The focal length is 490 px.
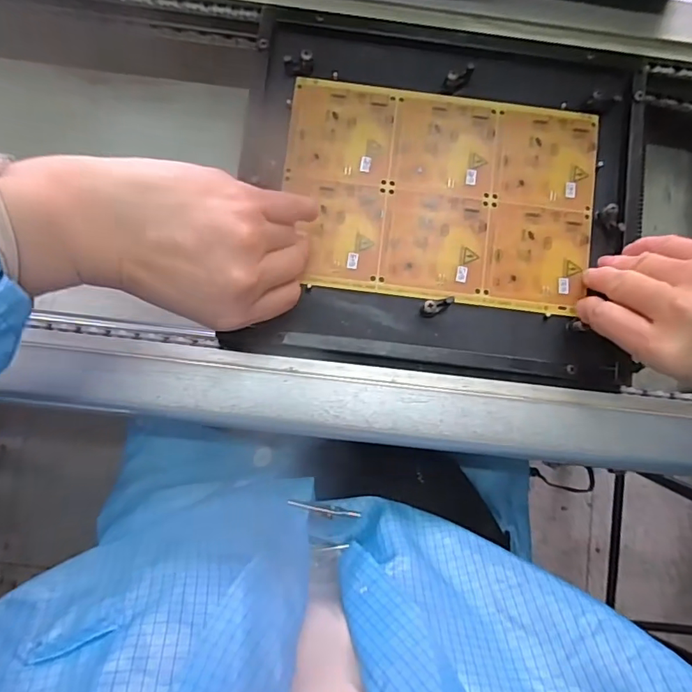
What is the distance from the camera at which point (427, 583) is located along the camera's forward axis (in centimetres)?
28.9

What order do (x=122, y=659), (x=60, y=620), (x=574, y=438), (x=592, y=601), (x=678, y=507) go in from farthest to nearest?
1. (x=678, y=507)
2. (x=574, y=438)
3. (x=592, y=601)
4. (x=60, y=620)
5. (x=122, y=659)

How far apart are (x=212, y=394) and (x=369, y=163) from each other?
0.606 feet

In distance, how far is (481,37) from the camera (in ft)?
1.150

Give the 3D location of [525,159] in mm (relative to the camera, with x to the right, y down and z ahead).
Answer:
(124, -129, 339)

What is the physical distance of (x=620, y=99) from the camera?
34.0cm

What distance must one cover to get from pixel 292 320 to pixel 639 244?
0.725ft

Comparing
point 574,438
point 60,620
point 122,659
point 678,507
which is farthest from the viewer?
point 678,507

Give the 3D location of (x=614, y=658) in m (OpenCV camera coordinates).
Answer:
(0.125, 0.145, 0.231)

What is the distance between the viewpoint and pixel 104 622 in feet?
0.724

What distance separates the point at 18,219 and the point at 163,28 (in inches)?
10.41

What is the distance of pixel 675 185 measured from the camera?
457 millimetres

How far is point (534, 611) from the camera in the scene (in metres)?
0.266

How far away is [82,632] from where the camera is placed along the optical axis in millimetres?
219

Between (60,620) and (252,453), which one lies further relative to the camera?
(252,453)

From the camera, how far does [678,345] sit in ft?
0.777

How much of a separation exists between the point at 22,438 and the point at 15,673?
0.981m

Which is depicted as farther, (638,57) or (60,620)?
(638,57)

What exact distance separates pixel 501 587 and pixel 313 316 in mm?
197

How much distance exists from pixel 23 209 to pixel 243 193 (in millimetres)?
91

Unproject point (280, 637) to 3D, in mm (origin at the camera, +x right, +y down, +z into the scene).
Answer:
(-29, 129, 220)

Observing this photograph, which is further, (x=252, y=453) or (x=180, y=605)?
(x=252, y=453)

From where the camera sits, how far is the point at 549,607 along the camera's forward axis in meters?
0.263
